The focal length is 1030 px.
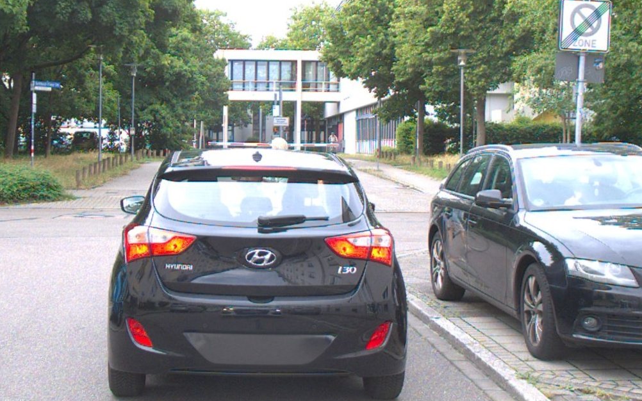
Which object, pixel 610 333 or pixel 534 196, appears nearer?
pixel 610 333

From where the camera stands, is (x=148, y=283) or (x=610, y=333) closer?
(x=148, y=283)

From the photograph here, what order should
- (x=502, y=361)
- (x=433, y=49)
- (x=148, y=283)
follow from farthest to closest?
(x=433, y=49) > (x=502, y=361) > (x=148, y=283)

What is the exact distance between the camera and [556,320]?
7.20 metres

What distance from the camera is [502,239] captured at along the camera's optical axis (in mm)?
8306

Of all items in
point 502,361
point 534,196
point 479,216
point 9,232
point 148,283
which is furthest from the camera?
point 9,232

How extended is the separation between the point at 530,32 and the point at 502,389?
37060 mm

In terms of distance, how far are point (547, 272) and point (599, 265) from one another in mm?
419

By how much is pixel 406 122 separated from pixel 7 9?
3759 cm

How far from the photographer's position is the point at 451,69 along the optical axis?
4431 cm

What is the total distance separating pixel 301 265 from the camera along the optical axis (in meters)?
5.77

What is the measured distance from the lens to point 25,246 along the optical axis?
597 inches

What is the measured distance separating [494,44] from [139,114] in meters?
21.7

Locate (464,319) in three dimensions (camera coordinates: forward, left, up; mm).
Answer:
(8995, -1217, -959)

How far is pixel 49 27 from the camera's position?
2966 centimetres

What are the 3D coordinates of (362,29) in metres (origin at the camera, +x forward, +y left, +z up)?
(49.49, -2.00, 7.78)

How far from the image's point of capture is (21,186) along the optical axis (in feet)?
82.3

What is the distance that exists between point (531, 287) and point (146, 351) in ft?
10.5

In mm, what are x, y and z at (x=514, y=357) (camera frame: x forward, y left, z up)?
(7426, -1343, -1039)

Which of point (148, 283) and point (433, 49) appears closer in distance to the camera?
point (148, 283)

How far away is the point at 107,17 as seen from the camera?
30148 millimetres

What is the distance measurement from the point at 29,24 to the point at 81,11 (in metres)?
4.53

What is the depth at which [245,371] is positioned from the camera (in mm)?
5637
